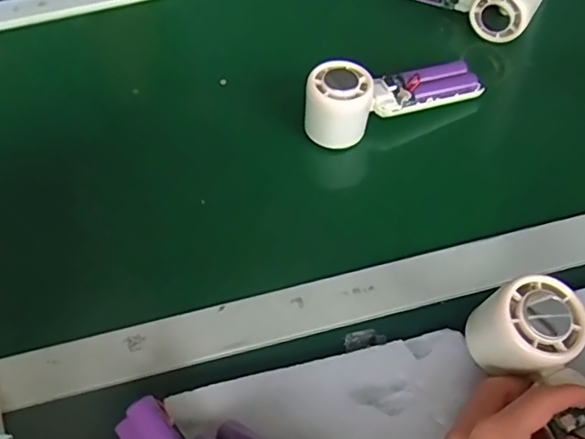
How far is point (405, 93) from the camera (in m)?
0.48
